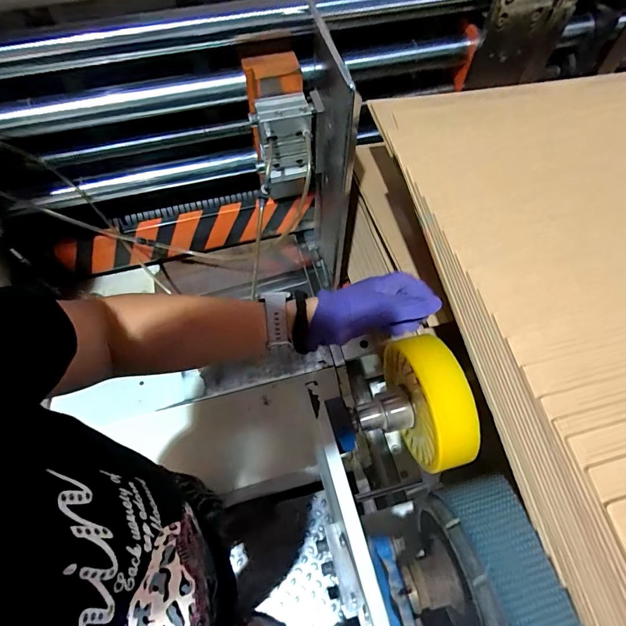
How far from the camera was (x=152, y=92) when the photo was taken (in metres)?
0.711

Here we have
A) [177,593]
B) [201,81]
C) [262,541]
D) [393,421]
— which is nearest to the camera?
[177,593]

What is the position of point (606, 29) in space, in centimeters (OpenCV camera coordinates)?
(62.1, -60.0, 85.0)

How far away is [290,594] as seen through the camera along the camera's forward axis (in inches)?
45.32

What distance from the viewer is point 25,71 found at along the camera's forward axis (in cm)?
62.9

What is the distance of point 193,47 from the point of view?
0.666 m

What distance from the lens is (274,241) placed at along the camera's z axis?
3.616 feet

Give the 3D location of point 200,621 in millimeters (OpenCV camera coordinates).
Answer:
(-71, 196, 255)

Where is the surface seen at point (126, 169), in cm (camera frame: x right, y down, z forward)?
(-39.0, -30.0, 83.9)

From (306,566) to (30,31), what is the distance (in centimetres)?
136.3

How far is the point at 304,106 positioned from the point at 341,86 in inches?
3.67

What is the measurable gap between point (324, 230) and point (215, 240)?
0.286m

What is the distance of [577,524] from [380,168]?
62.6 centimetres

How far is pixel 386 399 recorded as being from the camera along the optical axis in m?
0.495

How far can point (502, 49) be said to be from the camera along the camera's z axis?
0.766 metres

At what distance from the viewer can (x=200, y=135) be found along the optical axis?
80.7cm

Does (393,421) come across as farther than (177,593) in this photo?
Yes

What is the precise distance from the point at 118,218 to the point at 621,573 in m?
1.048

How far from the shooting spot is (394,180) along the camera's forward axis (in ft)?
2.447

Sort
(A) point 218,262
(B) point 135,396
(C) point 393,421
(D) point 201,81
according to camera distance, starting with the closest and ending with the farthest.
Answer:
1. (C) point 393,421
2. (D) point 201,81
3. (B) point 135,396
4. (A) point 218,262

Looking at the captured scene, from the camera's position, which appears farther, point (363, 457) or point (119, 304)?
point (363, 457)

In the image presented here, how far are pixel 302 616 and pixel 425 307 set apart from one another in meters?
1.133

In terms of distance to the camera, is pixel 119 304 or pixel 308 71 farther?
pixel 308 71
